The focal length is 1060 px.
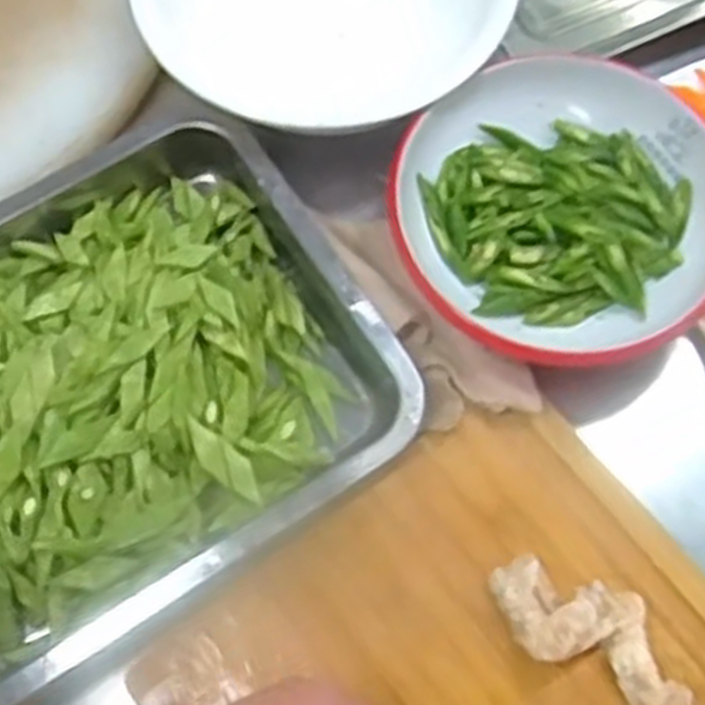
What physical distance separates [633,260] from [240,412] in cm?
24.9

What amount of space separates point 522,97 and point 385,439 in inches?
9.38

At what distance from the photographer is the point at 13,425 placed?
587mm

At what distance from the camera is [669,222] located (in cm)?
63.3

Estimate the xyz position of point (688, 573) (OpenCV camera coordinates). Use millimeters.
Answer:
(182, 119, 580)

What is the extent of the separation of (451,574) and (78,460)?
21.2 centimetres

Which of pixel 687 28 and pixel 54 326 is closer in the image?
pixel 54 326

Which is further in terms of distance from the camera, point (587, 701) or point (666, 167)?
point (666, 167)

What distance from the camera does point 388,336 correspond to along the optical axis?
617 millimetres

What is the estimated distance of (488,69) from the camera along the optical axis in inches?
25.16

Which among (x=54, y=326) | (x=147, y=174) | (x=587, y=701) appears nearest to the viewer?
(x=587, y=701)

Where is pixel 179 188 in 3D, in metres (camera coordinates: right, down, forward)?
(-0.112, -0.107, 0.681)

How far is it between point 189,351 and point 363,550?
148mm

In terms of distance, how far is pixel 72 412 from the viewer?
59.3cm

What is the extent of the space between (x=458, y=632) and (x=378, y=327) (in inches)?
6.80

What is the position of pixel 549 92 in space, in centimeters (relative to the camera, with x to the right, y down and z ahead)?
(12.4, -16.5, 65.6)

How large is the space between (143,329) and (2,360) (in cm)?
8.9

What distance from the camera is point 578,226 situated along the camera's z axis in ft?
2.05

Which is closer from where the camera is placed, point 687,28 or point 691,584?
point 691,584

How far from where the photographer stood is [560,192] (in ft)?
2.09

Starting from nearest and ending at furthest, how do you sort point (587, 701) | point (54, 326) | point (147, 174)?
1. point (587, 701)
2. point (54, 326)
3. point (147, 174)

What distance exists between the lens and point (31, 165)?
66.7 cm

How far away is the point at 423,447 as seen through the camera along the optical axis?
60.3 centimetres
